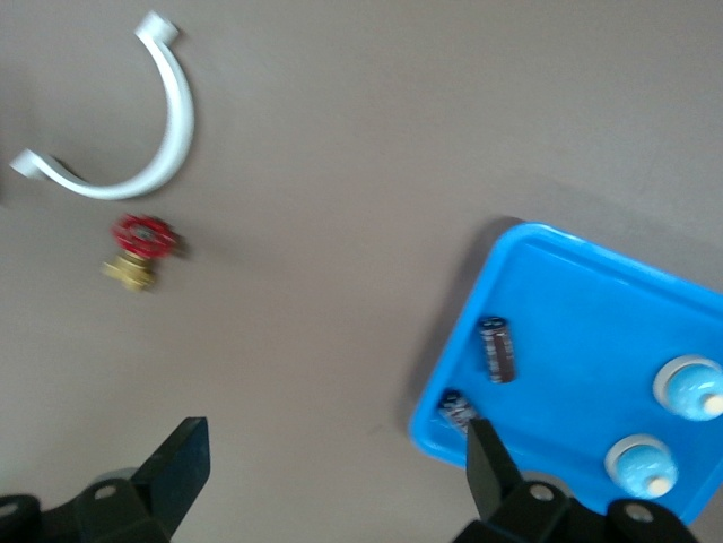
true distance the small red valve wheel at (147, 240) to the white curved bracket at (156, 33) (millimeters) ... 179
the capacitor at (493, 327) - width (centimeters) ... 3
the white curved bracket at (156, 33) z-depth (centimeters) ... 37
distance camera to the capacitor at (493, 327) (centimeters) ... 43
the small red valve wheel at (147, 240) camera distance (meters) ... 0.40
